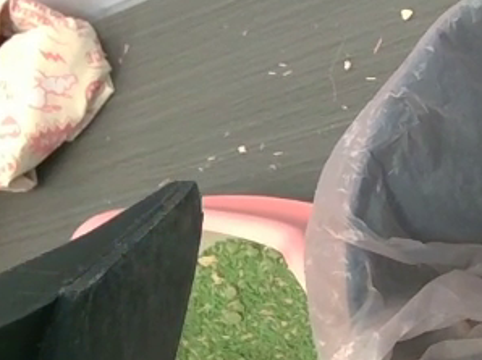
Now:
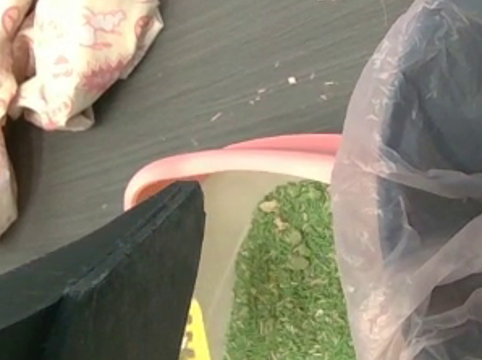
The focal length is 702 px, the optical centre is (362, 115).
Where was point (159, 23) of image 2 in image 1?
[109, 88]
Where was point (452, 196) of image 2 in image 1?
[410, 262]
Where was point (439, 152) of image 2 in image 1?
[398, 222]
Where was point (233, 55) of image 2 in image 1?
[184, 123]
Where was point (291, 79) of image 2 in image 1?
[241, 149]
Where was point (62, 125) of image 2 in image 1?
[4, 185]
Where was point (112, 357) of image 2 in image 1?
on the gripper
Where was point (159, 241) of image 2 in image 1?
on the gripper
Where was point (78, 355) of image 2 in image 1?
on the gripper
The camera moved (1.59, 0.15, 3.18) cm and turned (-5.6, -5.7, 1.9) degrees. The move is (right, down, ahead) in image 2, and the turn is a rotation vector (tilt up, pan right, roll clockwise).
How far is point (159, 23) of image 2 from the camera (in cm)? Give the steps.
In image 1: (109, 88)
Lens distortion: small
Without the rotation = (109, 88) rotated by (5.6, 5.7, -1.9) degrees = (182, 28)
Shift in x = 182 - 159 = 23 px
Pixels from centre = 182 - 362 = -180 px
Depth = (focal length · move right - pixels from centre · move ahead) / shift = (702 · 1.59 - (-180) · 3.18) / 23 = (1116.18 - (-572.4)) / 23 = 1688.58 / 23 = 73.4 cm
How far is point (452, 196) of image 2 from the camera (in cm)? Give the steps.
In image 1: (410, 262)
Lens distortion: small
Without the rotation = (410, 262) rotated by (5.6, 5.7, -1.9) degrees = (483, 190)
Shift in x = 483 - 452 = 31 px
Pixels from centre = 483 - 362 = 121 px
Depth = (focal length · move right - pixels from centre · move ahead) / shift = (702 · 1.59 - 121 · 3.18) / 31 = (1116.18 - 384.78) / 31 = 731.4 / 31 = 23.6 cm
